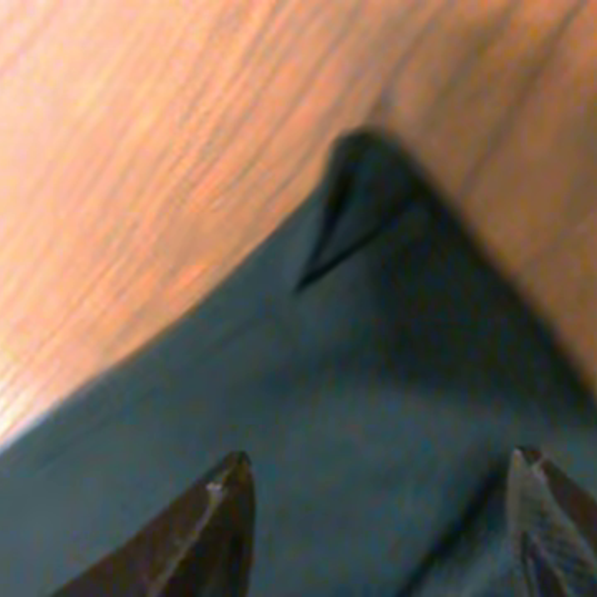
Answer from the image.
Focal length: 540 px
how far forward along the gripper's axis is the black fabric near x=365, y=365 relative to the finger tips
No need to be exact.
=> roughly 6 centimetres
